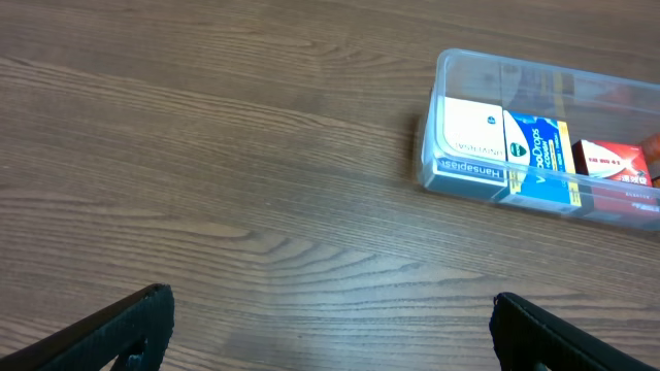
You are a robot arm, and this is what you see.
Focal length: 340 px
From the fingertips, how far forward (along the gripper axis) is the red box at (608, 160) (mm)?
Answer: 290
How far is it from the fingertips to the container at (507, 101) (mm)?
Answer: 395
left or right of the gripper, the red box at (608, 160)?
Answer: right
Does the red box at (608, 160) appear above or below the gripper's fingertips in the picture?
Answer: above
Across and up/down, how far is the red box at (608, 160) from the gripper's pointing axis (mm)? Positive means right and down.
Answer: 324, 70
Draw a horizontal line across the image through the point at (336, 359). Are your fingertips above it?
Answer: yes
